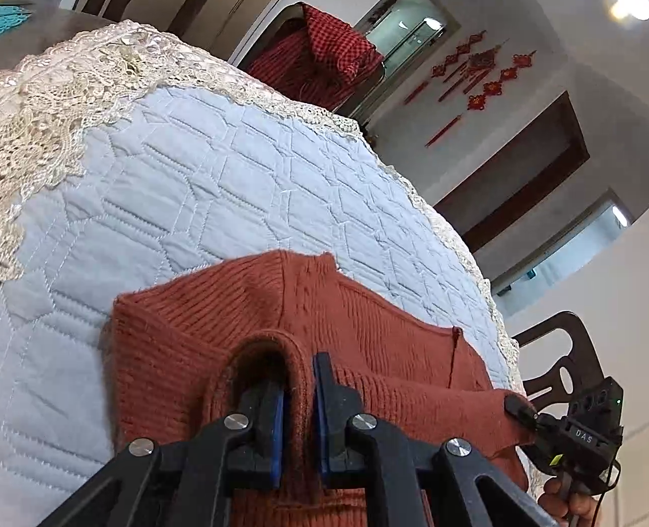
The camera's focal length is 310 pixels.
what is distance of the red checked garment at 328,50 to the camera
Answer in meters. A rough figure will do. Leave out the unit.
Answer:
0.73
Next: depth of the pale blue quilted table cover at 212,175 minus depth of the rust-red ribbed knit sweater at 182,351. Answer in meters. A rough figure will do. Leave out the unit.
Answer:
0.09
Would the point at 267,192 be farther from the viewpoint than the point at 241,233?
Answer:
yes
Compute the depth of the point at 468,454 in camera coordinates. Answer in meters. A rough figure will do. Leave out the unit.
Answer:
0.06
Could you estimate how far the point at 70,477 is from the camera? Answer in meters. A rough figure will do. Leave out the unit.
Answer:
0.06
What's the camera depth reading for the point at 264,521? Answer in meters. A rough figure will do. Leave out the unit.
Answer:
0.09
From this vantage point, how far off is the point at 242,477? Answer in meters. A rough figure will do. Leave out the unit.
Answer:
0.06
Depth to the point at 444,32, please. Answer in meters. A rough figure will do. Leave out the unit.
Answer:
2.53
